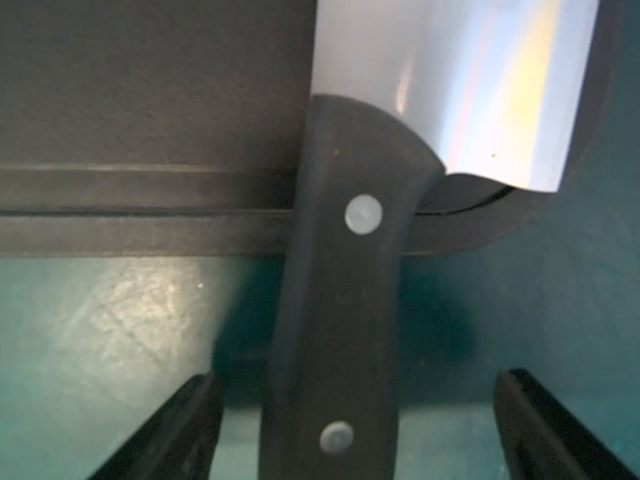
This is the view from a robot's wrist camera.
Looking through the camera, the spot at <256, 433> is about 0.112 metres away.
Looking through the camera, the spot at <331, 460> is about 0.088 metres away.
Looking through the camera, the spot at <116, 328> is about 0.102 metres away.
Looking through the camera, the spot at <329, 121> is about 0.076 metres away.
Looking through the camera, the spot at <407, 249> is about 0.097 metres away.
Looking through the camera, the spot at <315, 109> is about 0.078 metres away.
